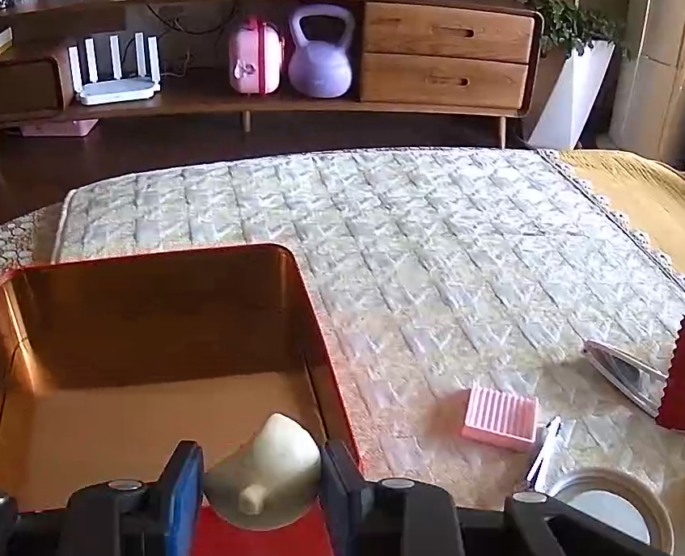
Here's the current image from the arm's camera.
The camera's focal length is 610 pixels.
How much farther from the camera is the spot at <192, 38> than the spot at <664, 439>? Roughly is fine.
Estimated 142 cm.
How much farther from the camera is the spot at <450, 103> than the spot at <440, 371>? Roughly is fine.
Estimated 130 cm.
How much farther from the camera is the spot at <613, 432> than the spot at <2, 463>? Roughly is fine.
Estimated 6 cm.
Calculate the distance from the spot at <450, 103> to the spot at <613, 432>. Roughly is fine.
It's about 146 cm.
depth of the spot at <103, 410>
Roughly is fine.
Close to 32 cm.
